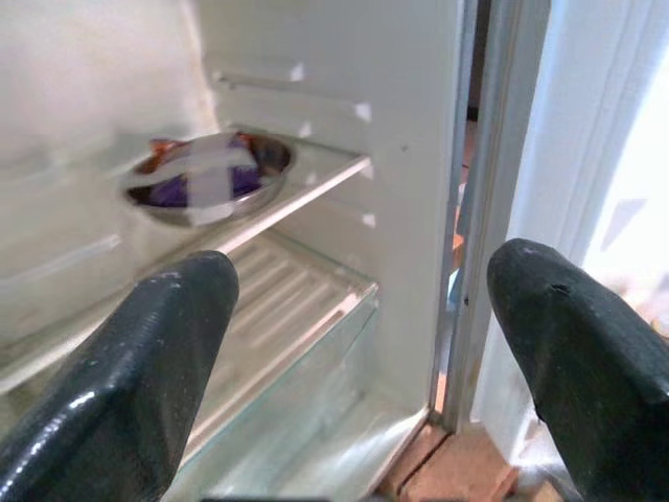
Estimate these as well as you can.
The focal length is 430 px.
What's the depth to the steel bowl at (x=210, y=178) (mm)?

The depth is 351mm.

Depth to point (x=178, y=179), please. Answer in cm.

Looks like 36.1cm.

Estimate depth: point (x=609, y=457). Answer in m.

Looks like 0.063m.

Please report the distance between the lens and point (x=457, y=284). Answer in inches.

I'd say 20.1in.

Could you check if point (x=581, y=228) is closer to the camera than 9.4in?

No.

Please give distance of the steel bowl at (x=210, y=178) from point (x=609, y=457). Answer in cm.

Somewhere around 33.6cm.

